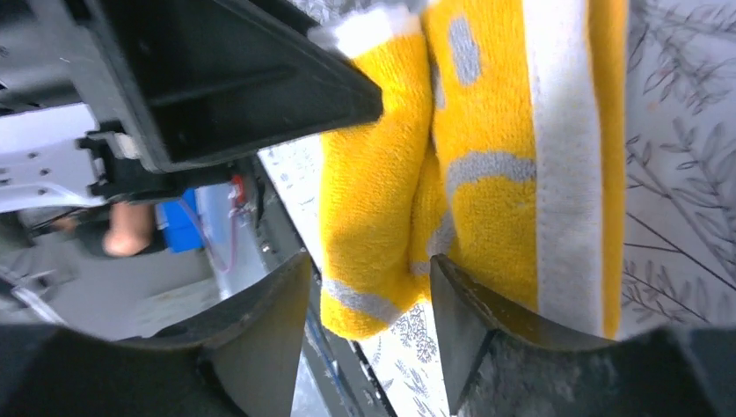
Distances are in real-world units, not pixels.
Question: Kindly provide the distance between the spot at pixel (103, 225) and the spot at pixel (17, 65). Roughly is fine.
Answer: 59 inches

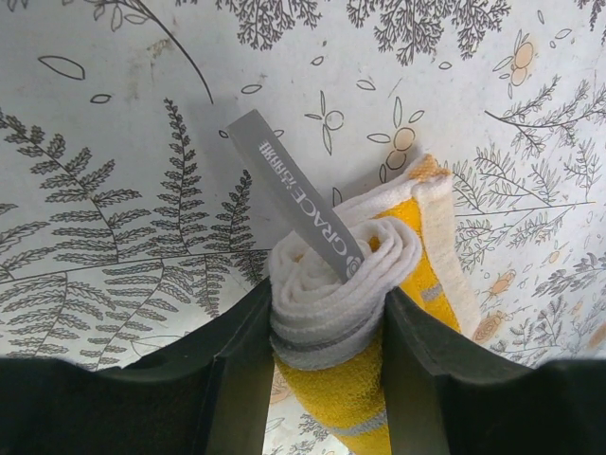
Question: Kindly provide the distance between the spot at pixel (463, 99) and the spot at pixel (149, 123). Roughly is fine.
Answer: 4 inches

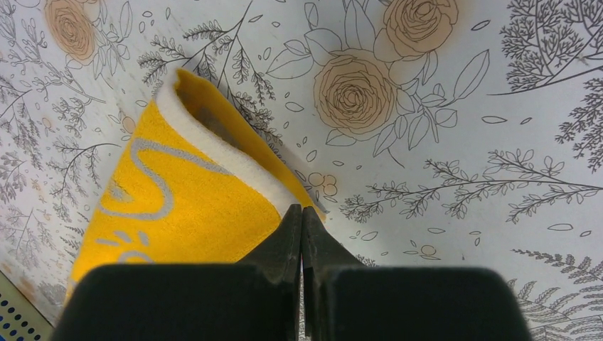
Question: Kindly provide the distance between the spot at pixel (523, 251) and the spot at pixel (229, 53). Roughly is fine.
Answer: 7 inches

